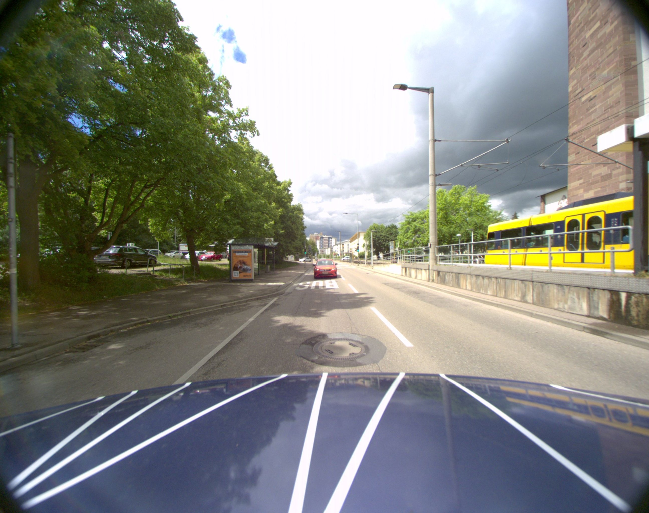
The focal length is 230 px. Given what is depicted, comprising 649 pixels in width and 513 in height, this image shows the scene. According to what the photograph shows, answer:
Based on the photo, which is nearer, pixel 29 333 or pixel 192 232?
pixel 29 333

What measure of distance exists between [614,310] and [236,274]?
46.2 feet

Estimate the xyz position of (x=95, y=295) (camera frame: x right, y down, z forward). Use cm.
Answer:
(-864, 138, 854)

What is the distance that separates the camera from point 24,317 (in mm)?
6092

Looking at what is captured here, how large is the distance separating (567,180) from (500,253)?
15.2 metres

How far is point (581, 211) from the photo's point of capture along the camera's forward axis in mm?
9516

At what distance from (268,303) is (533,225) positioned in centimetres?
1365

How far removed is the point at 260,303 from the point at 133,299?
4880mm

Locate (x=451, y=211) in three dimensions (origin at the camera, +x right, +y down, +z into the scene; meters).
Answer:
(22.25, -8.49, 40.29)

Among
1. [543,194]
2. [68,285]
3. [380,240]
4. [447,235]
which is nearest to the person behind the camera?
[68,285]

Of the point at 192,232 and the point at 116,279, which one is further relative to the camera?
the point at 192,232

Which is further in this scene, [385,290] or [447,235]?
[447,235]

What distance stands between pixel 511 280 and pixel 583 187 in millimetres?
22230

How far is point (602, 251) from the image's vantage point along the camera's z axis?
878cm

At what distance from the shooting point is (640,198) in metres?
3.80

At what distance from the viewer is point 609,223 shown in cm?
858

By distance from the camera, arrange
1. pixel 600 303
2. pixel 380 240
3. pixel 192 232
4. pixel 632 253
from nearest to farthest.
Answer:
pixel 632 253, pixel 600 303, pixel 192 232, pixel 380 240

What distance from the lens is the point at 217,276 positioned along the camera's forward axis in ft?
57.6

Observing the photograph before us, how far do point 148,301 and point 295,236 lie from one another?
72.8 feet

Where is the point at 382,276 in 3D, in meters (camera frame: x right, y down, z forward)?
(4.50, 1.34, 17.91)

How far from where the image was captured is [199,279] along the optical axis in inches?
591

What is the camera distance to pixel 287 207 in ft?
95.1

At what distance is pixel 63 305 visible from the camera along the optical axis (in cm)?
713
